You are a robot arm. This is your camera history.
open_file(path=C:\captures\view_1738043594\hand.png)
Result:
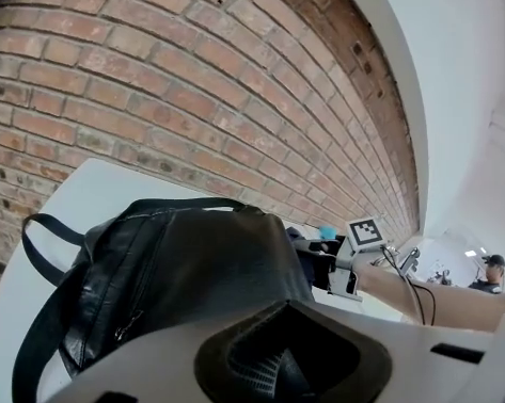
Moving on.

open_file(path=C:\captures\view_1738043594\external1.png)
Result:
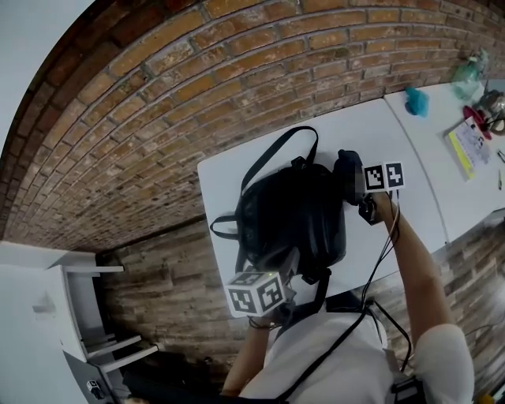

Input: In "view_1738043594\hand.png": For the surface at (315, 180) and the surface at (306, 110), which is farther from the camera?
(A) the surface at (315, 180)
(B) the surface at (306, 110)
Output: (A) the surface at (315, 180)
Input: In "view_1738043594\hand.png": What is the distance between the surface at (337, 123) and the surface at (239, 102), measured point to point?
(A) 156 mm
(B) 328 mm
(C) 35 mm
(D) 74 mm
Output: (B) 328 mm
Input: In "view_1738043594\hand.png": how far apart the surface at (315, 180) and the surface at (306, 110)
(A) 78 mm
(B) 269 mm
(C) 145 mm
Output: (B) 269 mm
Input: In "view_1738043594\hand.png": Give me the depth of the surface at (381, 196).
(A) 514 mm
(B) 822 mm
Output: (B) 822 mm
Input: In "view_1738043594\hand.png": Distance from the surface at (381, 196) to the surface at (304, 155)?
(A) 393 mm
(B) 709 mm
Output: (B) 709 mm
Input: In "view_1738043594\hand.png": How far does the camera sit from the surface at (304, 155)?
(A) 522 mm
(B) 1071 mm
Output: (A) 522 mm
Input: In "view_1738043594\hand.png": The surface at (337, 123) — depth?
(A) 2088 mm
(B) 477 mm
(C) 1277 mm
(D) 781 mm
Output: (B) 477 mm
